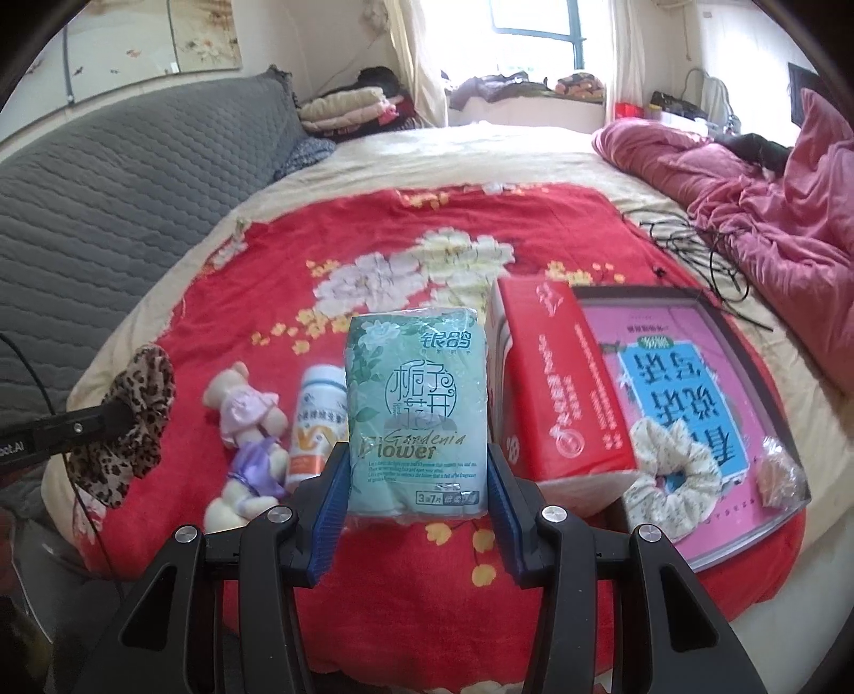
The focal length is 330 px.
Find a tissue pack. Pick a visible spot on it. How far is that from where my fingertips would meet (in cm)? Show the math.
Where the fingertips would meet: pixel (422, 456), depth ~ 12.9 cm
Tissue pack: pixel (416, 367), depth ~ 11.5 cm
Ahead = object depth - fingertip depth = 11.5 - 12.9 = -1.4 cm
Right of the fingertips ~ -0.2 cm
Down from the fingertips ~ -3.6 cm
Straight-line distance = sqrt(ahead**2 + right**2 + down**2) = sqrt((-1.4)**2 + (-0.2)**2 + (-3.6)**2) = 3.9 cm
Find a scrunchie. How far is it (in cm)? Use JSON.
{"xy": [662, 451], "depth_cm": 19.5}
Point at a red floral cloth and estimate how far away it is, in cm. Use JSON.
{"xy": [416, 606], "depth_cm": 17.1}
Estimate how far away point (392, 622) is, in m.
0.166
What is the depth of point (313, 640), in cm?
16.7
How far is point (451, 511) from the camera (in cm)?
10.3
